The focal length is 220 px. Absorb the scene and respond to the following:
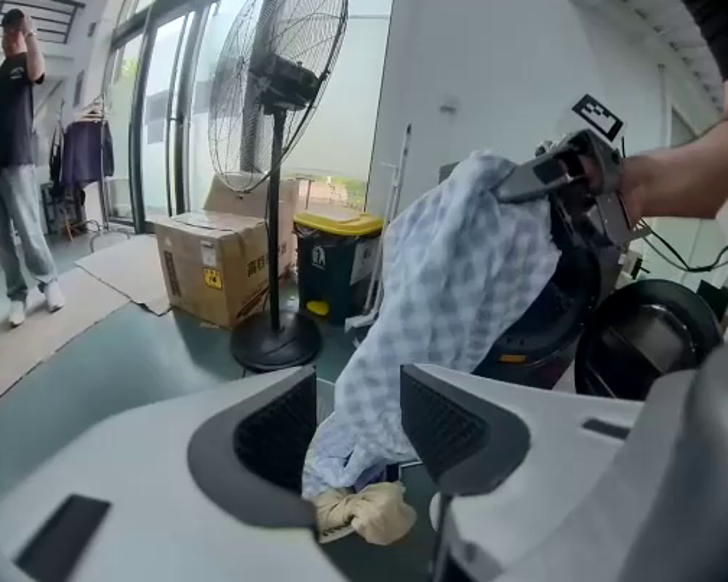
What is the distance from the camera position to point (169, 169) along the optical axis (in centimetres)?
137.8

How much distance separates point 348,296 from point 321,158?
0.979m

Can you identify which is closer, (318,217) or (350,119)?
(318,217)

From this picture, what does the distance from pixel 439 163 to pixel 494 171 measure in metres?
1.098

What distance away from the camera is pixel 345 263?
967 millimetres

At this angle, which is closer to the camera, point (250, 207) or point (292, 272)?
point (250, 207)

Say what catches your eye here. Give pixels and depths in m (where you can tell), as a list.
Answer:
- yellow-lidded bin (337, 263): 0.969 m
- cardboard box (217, 263): 0.780 m
- beige cloth (364, 513)
- standing person (19, 171)

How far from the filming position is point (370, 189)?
112.4 centimetres

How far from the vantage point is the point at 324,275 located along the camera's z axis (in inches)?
40.75

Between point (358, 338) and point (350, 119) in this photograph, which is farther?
point (350, 119)

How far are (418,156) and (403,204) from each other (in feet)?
0.901

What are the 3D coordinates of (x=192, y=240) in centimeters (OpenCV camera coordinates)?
(-71.6, -19.4, 75.2)

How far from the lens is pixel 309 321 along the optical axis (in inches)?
42.82

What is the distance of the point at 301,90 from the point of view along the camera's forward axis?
0.484 meters

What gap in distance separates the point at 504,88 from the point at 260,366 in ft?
5.942

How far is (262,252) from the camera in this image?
3.414 feet

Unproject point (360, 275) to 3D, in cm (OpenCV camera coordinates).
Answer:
(-1.7, -7.7, 105.8)

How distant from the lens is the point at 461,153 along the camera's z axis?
3.236 ft
